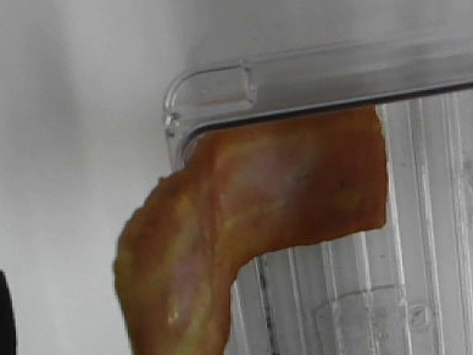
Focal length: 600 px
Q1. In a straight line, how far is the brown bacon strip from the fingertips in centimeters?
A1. I'd put it at 6.8 centimetres.

